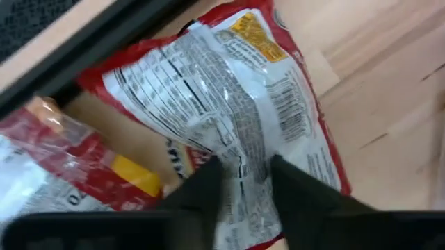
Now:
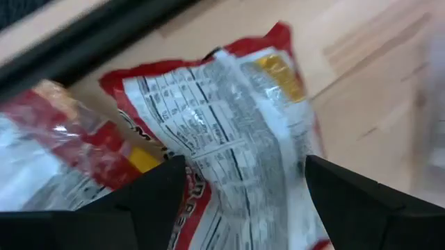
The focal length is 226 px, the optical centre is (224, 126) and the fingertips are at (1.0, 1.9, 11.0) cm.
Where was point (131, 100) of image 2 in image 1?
[113, 94]
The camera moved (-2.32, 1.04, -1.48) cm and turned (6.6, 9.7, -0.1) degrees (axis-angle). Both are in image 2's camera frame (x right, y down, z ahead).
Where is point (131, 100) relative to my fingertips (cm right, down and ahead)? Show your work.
Same point in image 1: (113, 94)
Lens distortion: small
Without the rotation = (113, 94) rotated by (-6.6, -9.7, 0.1) degrees = (62, 118)
Parallax in x = 62 - 131 = -69 px
Pixels from centre = 62 - 224 = -162 px
Depth = (focal length · move right - pixels from centre · move ahead) / parallax = (226 · (-2.32) - (-162) · (-1.48)) / (-69) = (-524.32 - 239.76) / (-69) = -764.08 / (-69) = 11.1 cm
Right of the camera = (x - centre x) · depth / focal length = (131 - 224) · 11.1 / 226 = -4.6 cm
Down from the camera = (y - centre y) · depth / focal length = (100 - 126) · 11.1 / 226 = -1.3 cm
Offset = (right, down, depth) - fingertips = (-4.6, -1.3, 11.1) - (1.0, 1.9, 11.0) = (-5.6, -3.2, 0.1) cm
Between the fingers? no
